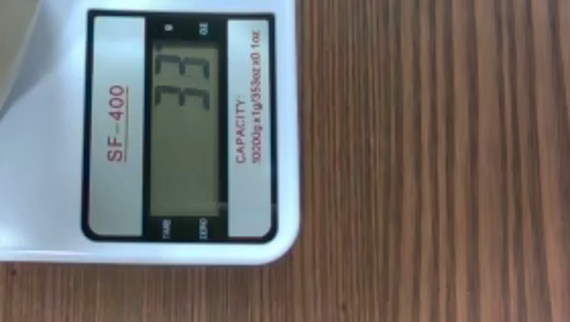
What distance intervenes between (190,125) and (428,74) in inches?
3.11

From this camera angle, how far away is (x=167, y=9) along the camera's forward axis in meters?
0.194

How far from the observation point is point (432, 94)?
21.9 cm

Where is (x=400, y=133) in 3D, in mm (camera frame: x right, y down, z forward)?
(35, -9, 216)

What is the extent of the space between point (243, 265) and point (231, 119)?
0.046 meters

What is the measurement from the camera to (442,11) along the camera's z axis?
0.223 m

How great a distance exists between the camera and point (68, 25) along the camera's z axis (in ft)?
0.616

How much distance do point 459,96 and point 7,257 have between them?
0.147 metres

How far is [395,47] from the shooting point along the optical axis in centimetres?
21.9

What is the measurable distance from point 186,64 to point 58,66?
38mm

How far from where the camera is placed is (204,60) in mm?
194

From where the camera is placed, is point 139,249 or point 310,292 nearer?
point 139,249

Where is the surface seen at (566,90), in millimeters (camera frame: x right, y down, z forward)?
(86, -22, 223)

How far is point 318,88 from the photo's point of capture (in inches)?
8.46

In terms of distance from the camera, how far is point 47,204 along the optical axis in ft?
0.594

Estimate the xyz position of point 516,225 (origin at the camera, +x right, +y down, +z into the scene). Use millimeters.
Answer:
(69, 19, 216)

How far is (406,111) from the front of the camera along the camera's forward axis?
0.712 ft

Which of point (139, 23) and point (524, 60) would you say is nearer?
point (139, 23)

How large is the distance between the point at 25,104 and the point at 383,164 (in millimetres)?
111

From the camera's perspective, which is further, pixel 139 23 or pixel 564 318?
pixel 564 318

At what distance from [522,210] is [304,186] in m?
0.066
